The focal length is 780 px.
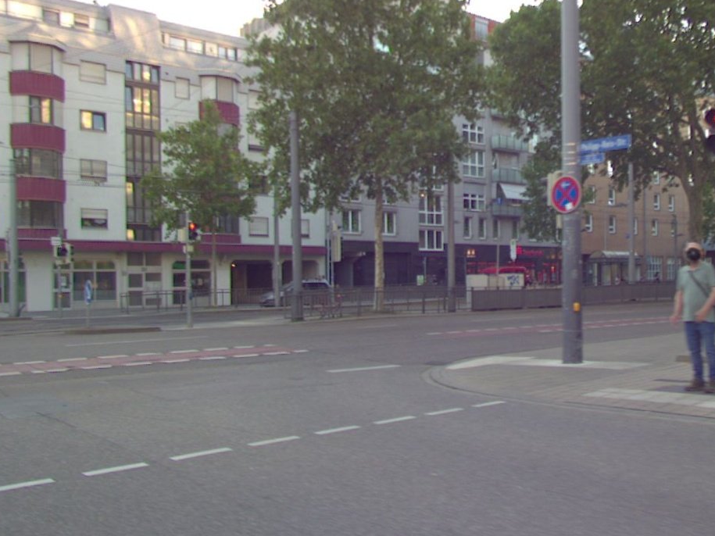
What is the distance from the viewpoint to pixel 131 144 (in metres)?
49.0

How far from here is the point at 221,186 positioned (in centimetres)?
3768

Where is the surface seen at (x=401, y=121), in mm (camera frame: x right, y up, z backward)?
(1610, 4992, -27454)

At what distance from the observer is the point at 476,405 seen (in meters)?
9.28

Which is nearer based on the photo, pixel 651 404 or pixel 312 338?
pixel 651 404

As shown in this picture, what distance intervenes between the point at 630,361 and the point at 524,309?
18.9 meters

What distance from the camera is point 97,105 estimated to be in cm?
4771

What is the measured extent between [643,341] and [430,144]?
942cm

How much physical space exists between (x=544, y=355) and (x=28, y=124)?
123ft

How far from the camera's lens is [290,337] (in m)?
20.6

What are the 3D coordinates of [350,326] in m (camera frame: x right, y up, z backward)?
(-0.14, -1.80, -24.71)

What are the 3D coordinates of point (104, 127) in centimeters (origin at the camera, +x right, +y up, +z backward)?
(-1455, 795, -4805)

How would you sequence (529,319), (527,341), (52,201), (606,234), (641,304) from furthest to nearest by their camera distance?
1. (606,234)
2. (52,201)
3. (641,304)
4. (529,319)
5. (527,341)

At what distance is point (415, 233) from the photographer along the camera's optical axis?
61.5 metres

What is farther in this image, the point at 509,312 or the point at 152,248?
the point at 152,248

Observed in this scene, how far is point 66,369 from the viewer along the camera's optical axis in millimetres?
14235

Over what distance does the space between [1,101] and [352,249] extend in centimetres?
2391

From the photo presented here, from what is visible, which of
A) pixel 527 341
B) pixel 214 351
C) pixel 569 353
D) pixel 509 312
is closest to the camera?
pixel 569 353

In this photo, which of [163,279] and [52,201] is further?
[163,279]

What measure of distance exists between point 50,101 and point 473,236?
1327 inches

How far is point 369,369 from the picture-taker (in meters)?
14.2

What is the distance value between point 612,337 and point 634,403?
36.9 ft

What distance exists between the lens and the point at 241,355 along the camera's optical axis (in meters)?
16.2
